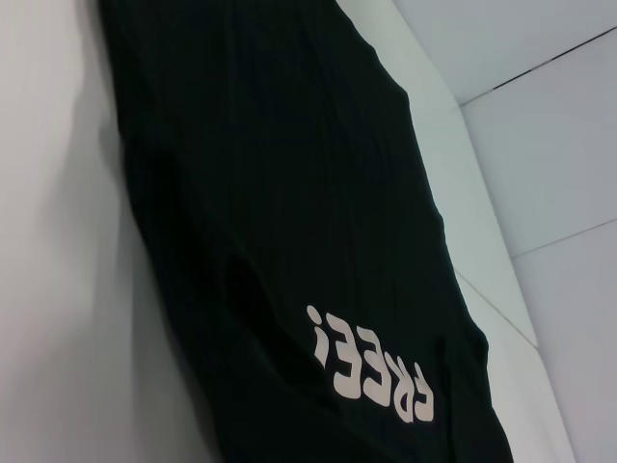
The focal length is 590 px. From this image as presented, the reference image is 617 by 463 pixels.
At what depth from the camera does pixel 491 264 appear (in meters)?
0.912

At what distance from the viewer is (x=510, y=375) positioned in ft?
2.444

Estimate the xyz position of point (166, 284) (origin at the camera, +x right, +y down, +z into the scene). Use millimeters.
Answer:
(-59, 21, 256)

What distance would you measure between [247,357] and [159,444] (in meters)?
0.063

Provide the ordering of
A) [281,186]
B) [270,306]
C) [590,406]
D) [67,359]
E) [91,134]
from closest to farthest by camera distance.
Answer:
[67,359] < [91,134] < [270,306] < [281,186] < [590,406]

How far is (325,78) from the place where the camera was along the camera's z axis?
1.779 ft

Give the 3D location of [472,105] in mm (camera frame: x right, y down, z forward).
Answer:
(364, -276, 1258)

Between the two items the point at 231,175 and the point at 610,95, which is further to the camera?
the point at 610,95

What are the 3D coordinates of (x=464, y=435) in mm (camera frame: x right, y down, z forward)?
(136, 168, 495)

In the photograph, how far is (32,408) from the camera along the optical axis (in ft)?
0.611

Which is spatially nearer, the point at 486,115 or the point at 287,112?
the point at 287,112

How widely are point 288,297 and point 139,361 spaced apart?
0.126m

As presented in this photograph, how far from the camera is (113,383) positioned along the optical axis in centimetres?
21.7

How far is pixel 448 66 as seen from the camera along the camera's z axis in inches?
46.22

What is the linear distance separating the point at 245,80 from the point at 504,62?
36.64 inches

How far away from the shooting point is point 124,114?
28.0 centimetres

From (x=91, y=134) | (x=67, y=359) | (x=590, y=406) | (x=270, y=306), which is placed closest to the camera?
(x=67, y=359)

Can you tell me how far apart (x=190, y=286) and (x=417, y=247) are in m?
0.377

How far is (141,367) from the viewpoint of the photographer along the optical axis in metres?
0.231

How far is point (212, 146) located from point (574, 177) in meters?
0.913

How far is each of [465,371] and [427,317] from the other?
0.228 ft

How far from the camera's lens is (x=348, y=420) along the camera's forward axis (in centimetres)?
34.8

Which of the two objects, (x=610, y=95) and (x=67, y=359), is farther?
(x=610, y=95)
